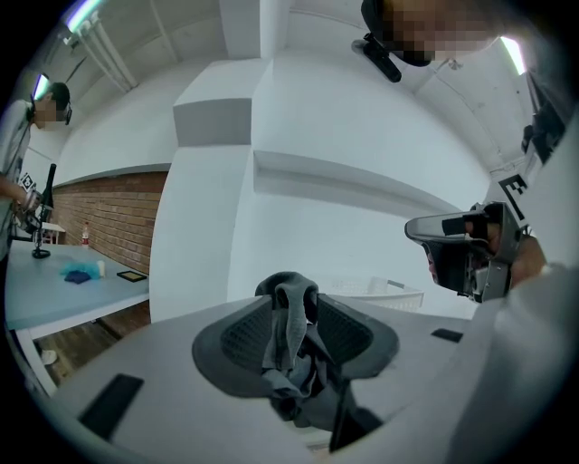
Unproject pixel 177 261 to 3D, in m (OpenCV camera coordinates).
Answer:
(-0.455, 0.127, 0.436)

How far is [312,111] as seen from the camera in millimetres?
632

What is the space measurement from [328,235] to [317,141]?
1.576 feet

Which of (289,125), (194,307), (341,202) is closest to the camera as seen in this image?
(194,307)

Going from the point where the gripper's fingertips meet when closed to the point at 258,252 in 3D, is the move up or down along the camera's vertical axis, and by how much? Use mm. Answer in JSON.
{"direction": "down", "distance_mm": 60}

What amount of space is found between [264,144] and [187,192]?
0.401m

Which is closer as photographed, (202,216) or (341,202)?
(202,216)

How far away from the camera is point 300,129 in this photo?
1.981 feet

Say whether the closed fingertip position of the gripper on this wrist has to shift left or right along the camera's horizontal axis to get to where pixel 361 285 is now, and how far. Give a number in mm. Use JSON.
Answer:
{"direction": "right", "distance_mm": 255}

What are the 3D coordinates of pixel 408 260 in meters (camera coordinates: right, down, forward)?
(0.778, 0.212, 0.755)

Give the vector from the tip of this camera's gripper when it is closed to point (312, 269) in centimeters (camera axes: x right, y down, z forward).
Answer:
(8.9, 15.2, 56.6)

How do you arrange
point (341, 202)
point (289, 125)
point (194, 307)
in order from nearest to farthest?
1. point (194, 307)
2. point (289, 125)
3. point (341, 202)

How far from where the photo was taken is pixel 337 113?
0.655m

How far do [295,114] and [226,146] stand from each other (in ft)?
1.344

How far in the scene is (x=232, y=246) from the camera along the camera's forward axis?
476 millimetres

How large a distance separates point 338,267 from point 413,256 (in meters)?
0.604

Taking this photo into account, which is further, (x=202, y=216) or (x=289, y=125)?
(x=289, y=125)

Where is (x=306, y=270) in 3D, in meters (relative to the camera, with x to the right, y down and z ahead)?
(0.064, 0.208, 0.672)

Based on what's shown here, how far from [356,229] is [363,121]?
68.5 cm

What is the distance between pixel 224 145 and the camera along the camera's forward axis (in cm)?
52.2

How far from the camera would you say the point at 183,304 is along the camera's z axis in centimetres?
41.2

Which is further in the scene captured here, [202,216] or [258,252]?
[258,252]

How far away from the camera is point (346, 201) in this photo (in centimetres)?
74.7

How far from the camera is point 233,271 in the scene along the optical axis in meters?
0.496

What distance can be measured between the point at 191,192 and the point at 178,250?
0.791 feet

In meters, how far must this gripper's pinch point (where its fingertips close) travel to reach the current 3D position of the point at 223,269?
0.442

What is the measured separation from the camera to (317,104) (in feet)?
2.126
